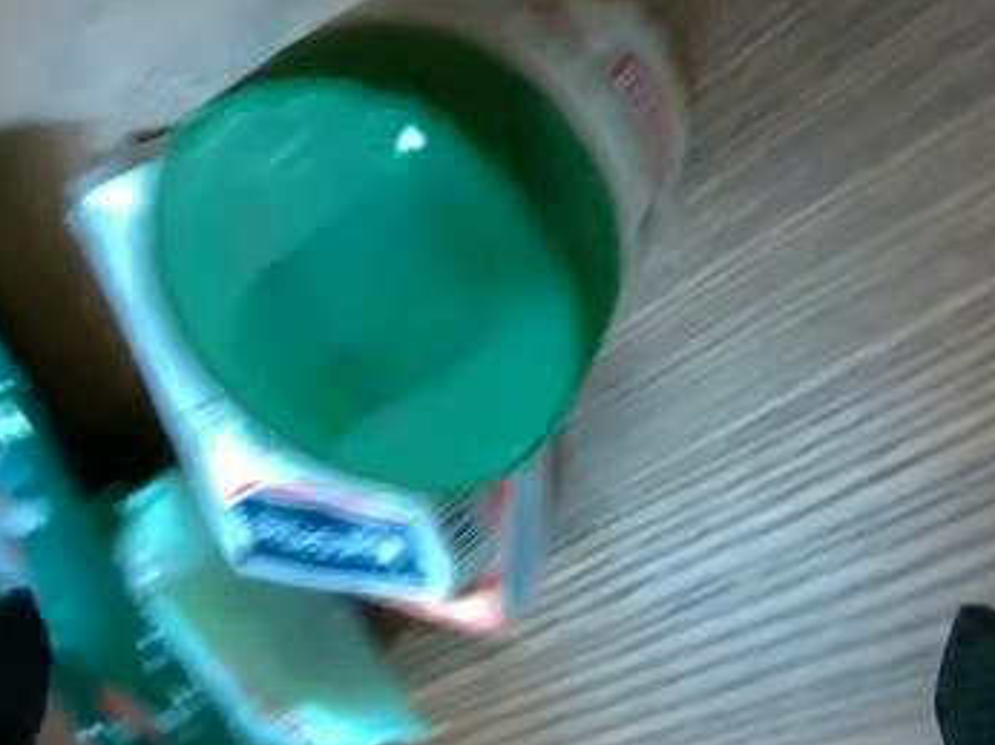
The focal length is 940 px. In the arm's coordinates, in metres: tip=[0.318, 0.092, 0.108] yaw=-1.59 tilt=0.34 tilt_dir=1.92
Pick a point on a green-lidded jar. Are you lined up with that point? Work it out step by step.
Green-lidded jar: at (389, 266)
Where the gripper would land: (583, 419)
Gap right in the image ≈ -0.027 m
Gap up in the image ≈ 0.019 m
Image right, in the arm's axes = (cos(yaw), sin(yaw)) = (cos(-1.59), sin(-1.59)) = (-0.019, -1.000)
Image up, in the arm's axes = (-sin(yaw), cos(yaw)) = (1.000, -0.019)
Move = gap right · image right + gap up · image up = -0.027 · (-0.019, -1.000) + 0.019 · (1.000, -0.019) = (0.020, 0.027) m
Target = tip + move = (0.318, 0.092) + (0.020, 0.027) = (0.338, 0.119) m
Length of the move = √(0.020² + 0.027²) = 0.034 m
Lined up (within 0.02 m)? 0.034 ≥ 0.02, so no
